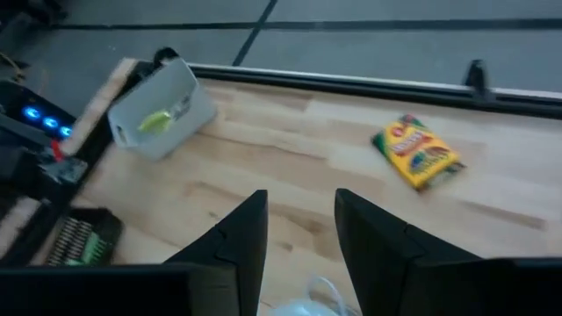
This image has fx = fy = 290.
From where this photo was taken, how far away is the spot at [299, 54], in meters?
Somewhere near 1.828 meters.

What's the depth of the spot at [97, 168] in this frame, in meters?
0.658 meters.

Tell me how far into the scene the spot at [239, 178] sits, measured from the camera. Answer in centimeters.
Approximately 50.6 centimeters.

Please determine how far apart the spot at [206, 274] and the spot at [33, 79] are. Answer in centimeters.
Just about 424.5 centimeters.

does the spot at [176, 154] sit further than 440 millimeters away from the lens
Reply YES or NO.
YES

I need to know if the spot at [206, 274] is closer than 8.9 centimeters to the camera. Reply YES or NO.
YES

